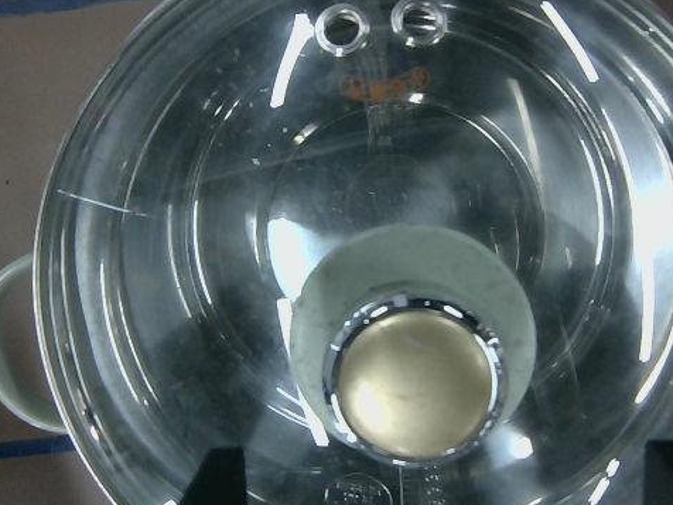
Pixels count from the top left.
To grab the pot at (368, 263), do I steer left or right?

left

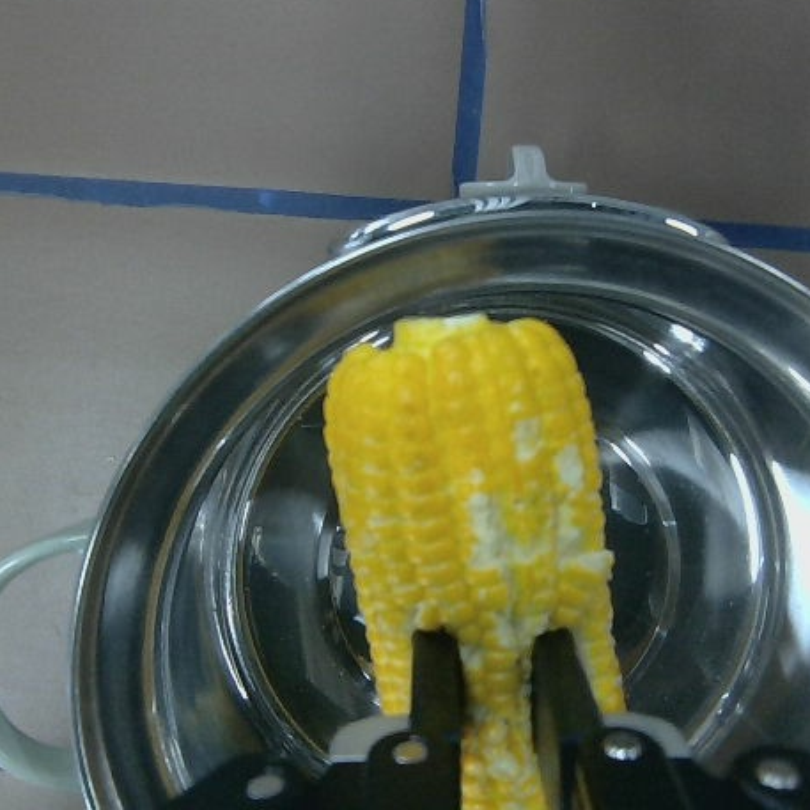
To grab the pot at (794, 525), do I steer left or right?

right

